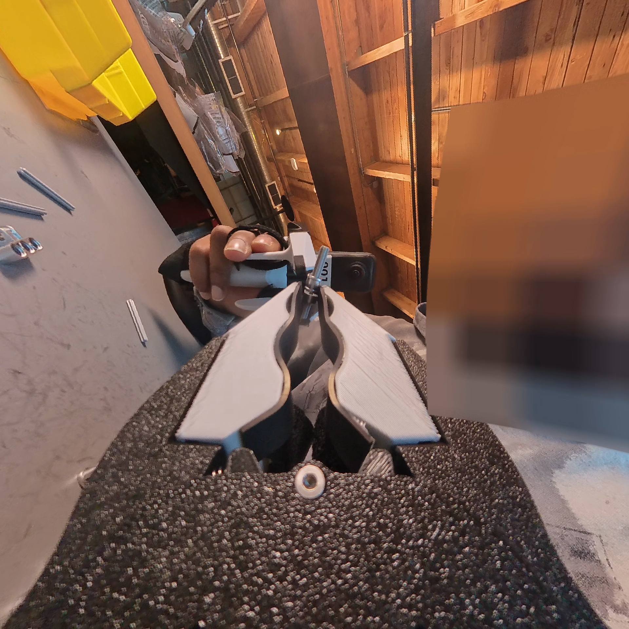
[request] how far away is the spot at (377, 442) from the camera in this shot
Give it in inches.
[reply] 2.5 inches.
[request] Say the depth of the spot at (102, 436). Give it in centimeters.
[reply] 12.3 centimeters.
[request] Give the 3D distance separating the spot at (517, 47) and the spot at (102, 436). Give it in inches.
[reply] 132.9 inches.
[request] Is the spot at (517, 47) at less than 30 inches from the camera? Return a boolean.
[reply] False
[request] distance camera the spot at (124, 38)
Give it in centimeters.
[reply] 24.3 centimeters.
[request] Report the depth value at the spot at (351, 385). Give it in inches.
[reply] 3.1 inches.
